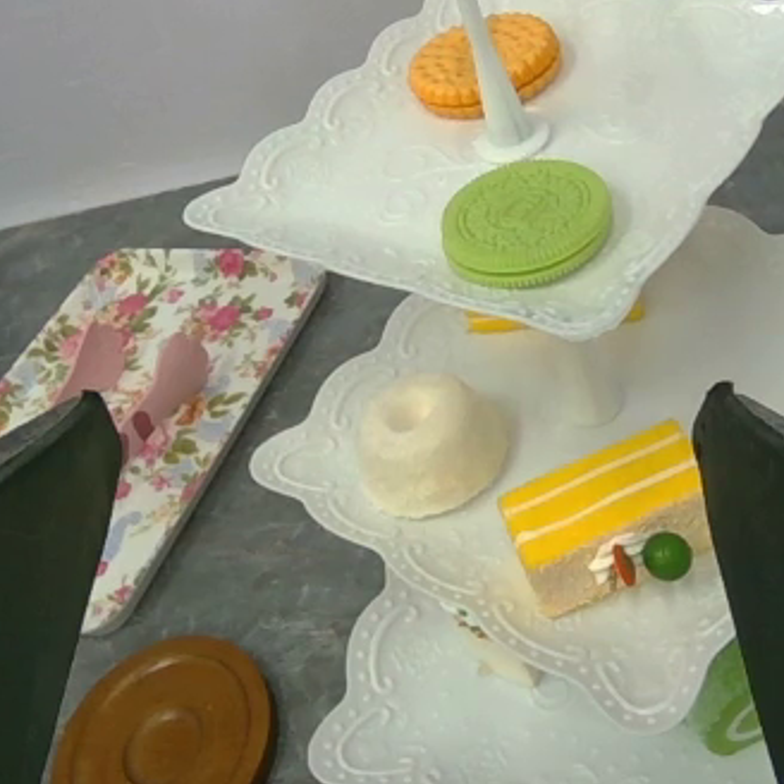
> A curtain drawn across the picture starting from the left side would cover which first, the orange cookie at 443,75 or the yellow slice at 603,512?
the orange cookie
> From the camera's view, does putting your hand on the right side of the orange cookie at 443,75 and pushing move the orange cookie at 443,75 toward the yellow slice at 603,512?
no
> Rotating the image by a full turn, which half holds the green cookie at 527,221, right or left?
right
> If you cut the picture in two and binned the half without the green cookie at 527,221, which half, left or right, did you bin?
left
